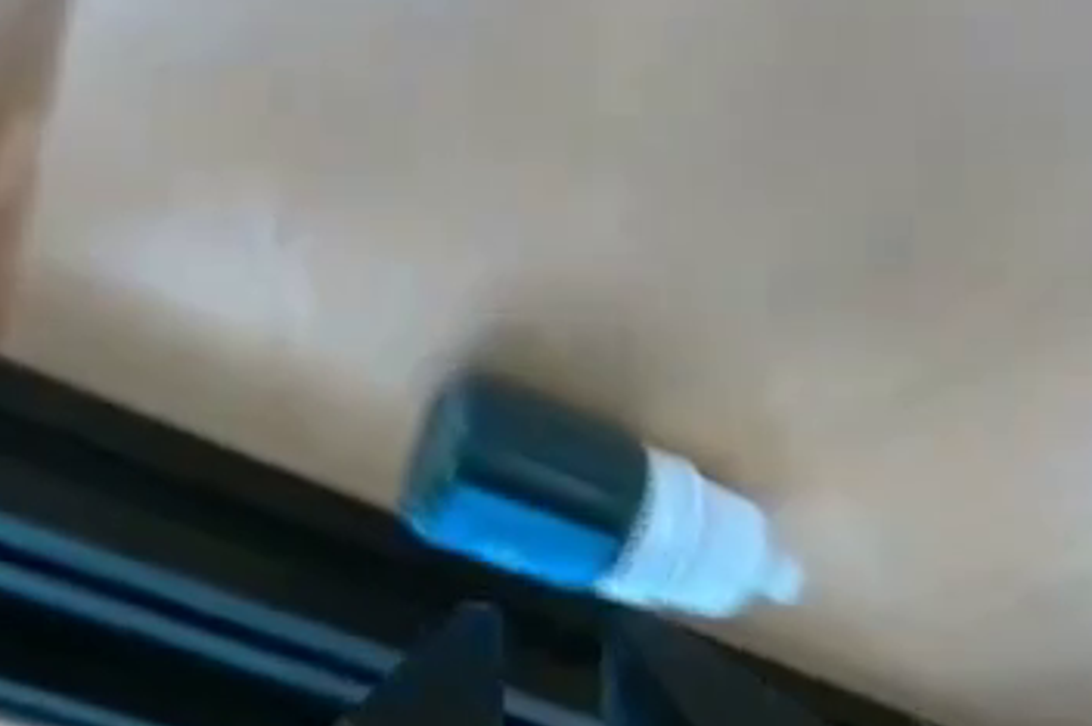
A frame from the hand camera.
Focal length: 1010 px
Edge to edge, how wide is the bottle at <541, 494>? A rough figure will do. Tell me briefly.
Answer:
From the image, the width of the bottle at <541, 494> is estimated at 2 cm.
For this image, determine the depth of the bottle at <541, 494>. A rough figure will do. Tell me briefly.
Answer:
In this image, the depth of the bottle at <541, 494> is roughly 12 cm.
